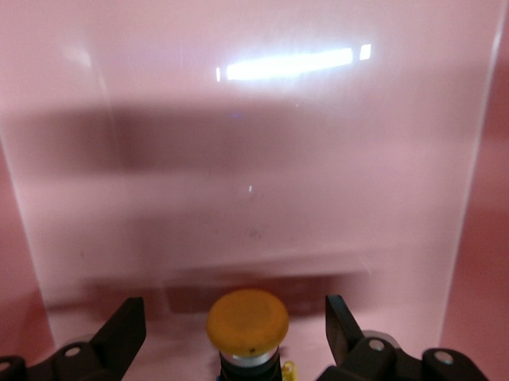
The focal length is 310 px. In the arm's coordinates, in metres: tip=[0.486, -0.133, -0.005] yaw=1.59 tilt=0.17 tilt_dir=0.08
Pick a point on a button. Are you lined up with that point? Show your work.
Button: pixel (248, 320)
Spot straight below the gripper: (236, 303)
Offset right in the image ≈ 0.007 m
Offset up in the image ≈ 0.008 m, ignoring height (the point only appears below the landing spot because of the viewpoint)
Image right, in the arm's axes = (cos(yaw), sin(yaw)) = (cos(1.59), sin(1.59)) = (-0.019, 1.000)
Image up, in the arm's axes = (-sin(yaw), cos(yaw)) = (-1.000, -0.019)
Move = offset right × image right + offset up × image up = 0.007 × (-0.019, 1.000) + 0.008 × (-1.000, -0.019) = (-0.008, 0.007) m
Goal = tip + move = (0.486, -0.133) + (-0.008, 0.007) = (0.478, -0.126) m
Length of the move = √((-0.008)² + 0.007²) = 0.011 m
Lined up (within 0.02 m)? 0.011 < 0.02, so yes
